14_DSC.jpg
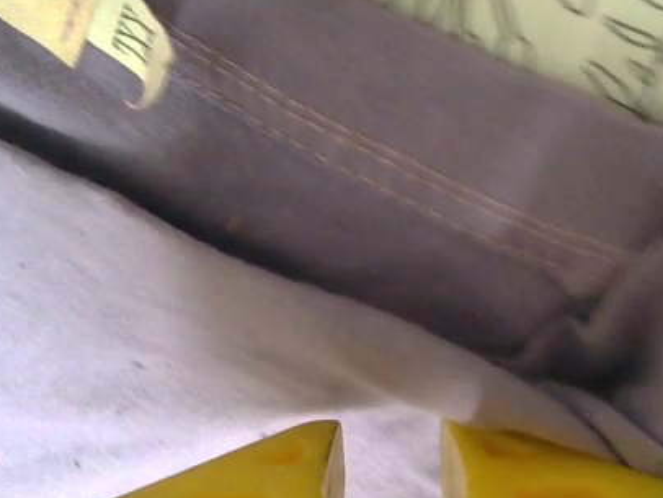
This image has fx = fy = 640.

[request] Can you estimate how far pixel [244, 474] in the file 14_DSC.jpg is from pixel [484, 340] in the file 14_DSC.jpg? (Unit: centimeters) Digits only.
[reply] 3.5
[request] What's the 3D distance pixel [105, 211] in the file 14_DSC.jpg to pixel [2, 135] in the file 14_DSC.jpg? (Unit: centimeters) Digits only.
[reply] 2.0
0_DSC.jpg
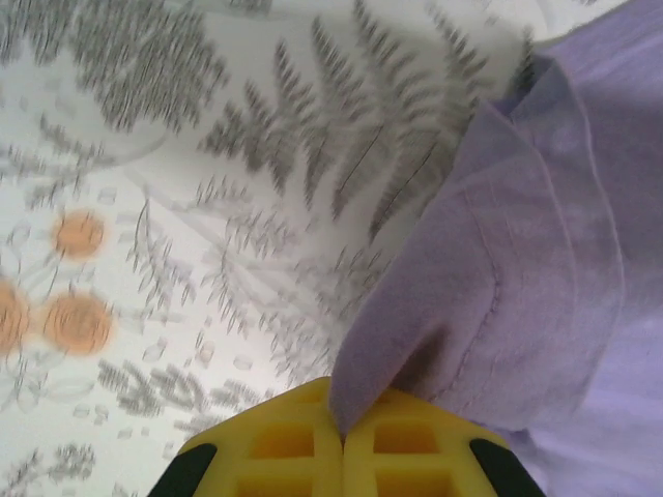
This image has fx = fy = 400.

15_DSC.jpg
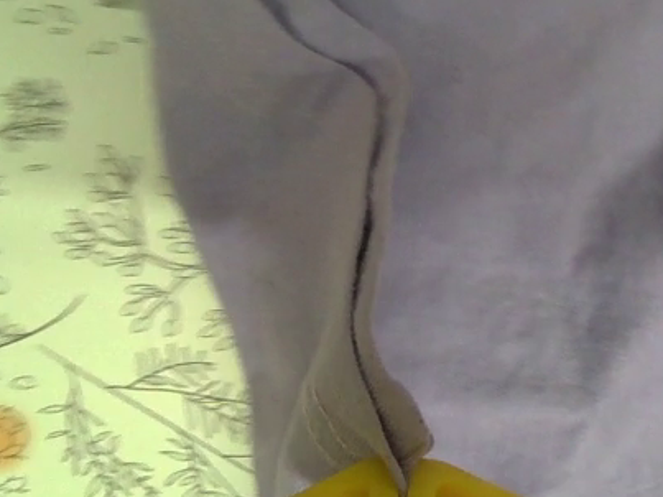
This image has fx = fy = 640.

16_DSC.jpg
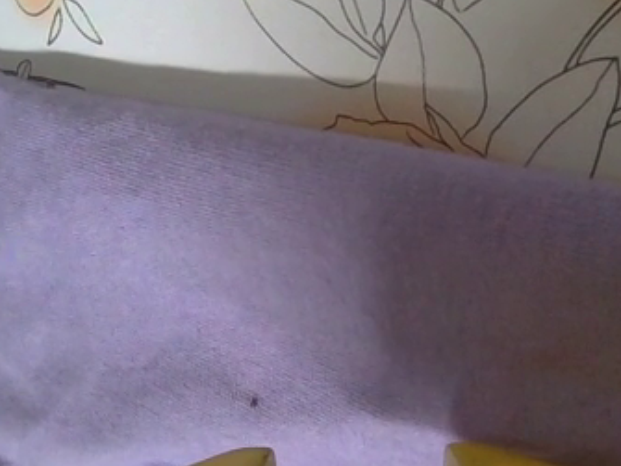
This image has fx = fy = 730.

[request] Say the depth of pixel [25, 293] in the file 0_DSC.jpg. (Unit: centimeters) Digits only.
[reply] 17.2
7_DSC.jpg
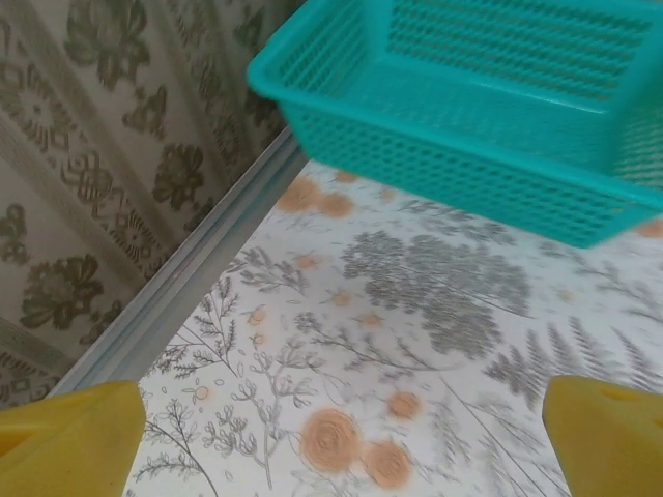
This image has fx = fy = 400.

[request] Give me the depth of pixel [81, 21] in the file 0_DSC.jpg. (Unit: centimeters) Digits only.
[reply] 16.0
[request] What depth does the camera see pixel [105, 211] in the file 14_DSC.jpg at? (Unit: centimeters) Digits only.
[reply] 9.5
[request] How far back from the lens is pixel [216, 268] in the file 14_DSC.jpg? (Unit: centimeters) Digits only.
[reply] 9.3
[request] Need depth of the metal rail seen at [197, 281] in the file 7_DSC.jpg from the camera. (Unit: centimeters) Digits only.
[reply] 34.4
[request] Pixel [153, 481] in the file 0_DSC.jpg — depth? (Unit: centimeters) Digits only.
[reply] 18.5
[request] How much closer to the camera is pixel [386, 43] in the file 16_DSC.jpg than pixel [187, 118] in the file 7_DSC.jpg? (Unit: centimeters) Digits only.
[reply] 27.4
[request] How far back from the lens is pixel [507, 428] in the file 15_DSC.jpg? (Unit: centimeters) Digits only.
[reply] 17.2
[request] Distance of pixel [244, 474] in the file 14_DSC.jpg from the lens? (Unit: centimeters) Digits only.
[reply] 7.6
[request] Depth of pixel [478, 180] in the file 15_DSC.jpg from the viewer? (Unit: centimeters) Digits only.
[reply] 16.6
